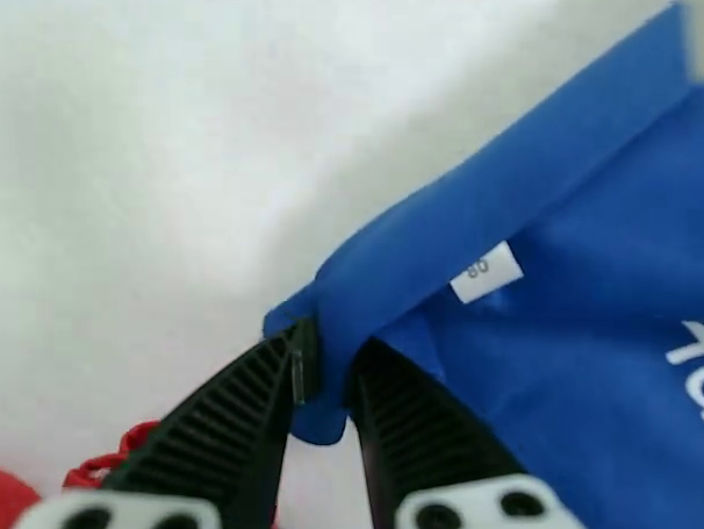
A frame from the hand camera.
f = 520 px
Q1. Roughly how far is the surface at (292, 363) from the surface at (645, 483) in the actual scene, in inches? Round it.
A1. 4 inches

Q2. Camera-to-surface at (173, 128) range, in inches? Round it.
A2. 6 inches

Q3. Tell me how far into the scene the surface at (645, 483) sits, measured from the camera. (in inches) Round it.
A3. 5 inches

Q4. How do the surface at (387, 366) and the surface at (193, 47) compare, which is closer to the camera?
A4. the surface at (387, 366)

